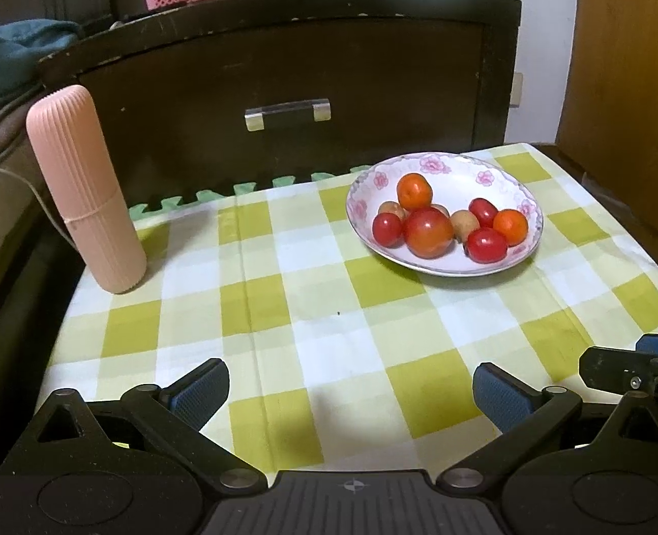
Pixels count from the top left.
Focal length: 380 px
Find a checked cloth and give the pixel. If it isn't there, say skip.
334,321

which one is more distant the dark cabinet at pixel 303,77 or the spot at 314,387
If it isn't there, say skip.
the dark cabinet at pixel 303,77

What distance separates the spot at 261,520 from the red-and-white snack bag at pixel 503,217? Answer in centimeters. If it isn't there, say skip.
skip

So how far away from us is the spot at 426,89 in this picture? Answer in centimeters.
~39.5 centimetres

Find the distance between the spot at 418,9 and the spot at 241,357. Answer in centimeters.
~37.9 centimetres

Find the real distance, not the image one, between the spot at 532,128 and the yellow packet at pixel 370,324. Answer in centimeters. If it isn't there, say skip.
skip

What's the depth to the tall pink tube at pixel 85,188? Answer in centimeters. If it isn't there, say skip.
~24.9 centimetres

